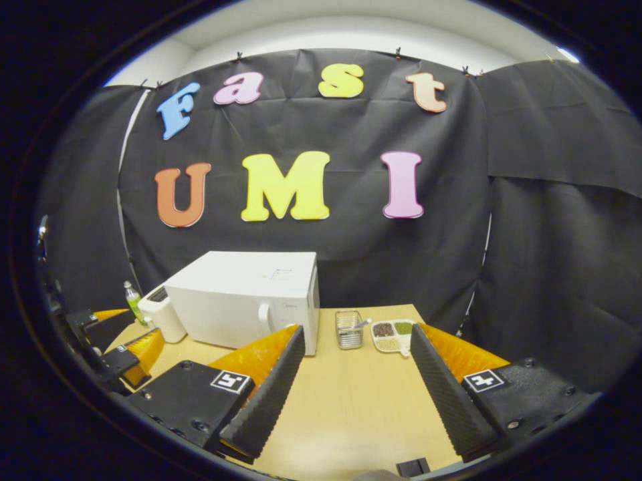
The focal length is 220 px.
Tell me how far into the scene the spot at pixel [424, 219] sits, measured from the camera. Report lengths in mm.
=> Approximately 821mm.
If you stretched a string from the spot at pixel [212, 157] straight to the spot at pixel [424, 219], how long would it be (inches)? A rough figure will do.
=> approx 38in
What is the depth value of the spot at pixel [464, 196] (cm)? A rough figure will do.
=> Somewhere near 78cm.
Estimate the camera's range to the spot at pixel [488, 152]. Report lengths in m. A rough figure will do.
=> I'd say 0.69m.
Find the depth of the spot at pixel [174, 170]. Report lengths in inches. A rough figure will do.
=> Somewhere near 30in.
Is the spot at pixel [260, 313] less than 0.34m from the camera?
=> No
